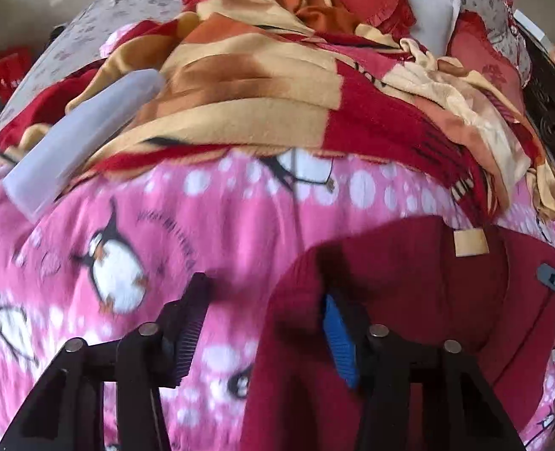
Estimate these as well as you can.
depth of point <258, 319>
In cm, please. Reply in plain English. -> From the viewpoint of this photo, point <258, 319> is 12.3 centimeters away.
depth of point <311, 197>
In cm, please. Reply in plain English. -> From the viewpoint of this photo, point <311, 197> is 14.4 centimeters away.
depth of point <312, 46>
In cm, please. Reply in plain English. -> From the viewpoint of this photo, point <312, 46> is 22.0 centimeters away.
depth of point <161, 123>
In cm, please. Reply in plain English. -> From the viewpoint of this photo, point <161, 123> is 13.9 centimeters away.
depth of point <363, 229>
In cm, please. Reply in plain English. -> From the viewpoint of this photo, point <363, 229> is 14.9 centimeters away.
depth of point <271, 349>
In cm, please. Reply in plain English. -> From the viewpoint of this photo, point <271, 349> is 10.9 centimeters away.
